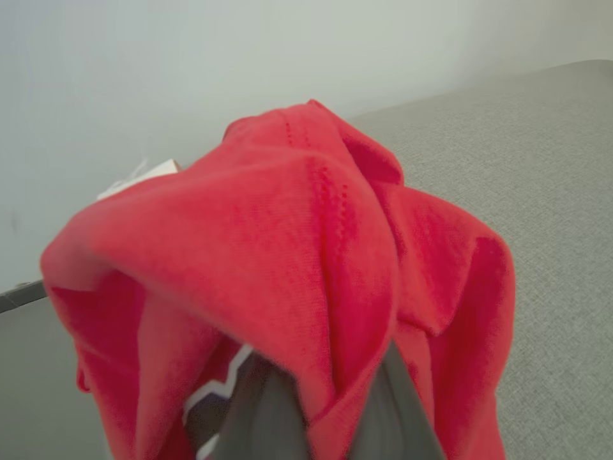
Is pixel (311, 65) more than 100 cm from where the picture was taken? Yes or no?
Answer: no
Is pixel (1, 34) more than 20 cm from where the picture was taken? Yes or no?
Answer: yes
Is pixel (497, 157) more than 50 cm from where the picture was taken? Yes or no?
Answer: no
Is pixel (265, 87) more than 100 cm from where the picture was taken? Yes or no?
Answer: no
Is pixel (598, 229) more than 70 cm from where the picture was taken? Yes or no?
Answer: no
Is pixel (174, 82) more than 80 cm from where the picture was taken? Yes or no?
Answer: no
